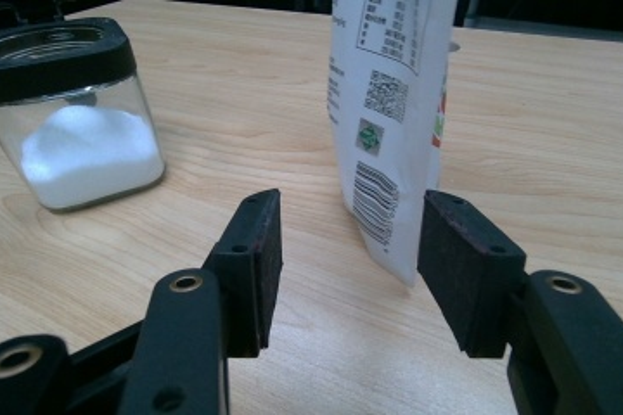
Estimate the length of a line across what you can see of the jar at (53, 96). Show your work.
Actual span ≈ 10.2 cm
Endpoints: (33, 24), (83, 204)
Span in pixels = sqrt((83 - 33)^2 + (204 - 24)^2) = 187 px
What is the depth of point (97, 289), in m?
0.168
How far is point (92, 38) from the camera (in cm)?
21.1
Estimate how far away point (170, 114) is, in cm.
30.2
